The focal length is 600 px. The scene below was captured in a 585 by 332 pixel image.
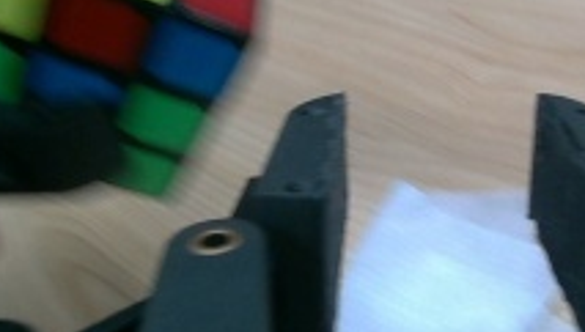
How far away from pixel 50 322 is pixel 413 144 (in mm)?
174

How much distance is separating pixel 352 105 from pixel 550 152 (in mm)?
216

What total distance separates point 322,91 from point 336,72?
16 millimetres

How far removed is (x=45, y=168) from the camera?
125mm

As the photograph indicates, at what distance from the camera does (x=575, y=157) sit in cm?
7.8

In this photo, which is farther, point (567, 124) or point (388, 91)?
point (388, 91)

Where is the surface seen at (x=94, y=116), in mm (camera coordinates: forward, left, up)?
(124, 38, 10)

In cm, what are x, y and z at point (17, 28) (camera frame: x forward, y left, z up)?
(11.4, 4.8, 2.5)

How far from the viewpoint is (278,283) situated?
0.08 meters

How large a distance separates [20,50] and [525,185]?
182mm

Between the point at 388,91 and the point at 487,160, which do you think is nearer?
the point at 487,160

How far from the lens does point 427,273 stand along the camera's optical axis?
219mm

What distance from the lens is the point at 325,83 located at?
1.061 feet

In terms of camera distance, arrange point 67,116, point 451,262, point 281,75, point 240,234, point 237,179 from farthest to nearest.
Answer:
point 281,75, point 237,179, point 451,262, point 67,116, point 240,234

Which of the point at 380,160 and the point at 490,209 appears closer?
the point at 490,209

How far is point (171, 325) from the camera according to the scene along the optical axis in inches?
2.38

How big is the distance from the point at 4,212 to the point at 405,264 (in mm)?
234

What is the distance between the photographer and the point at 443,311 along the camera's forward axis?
0.677 feet

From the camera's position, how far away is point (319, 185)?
7.7cm

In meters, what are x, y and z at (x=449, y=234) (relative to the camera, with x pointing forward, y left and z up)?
(0.226, -0.060, -0.026)

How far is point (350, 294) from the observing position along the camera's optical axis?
0.23 m

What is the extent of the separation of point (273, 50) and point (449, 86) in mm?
125

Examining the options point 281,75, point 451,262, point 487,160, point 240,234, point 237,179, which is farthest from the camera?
point 281,75
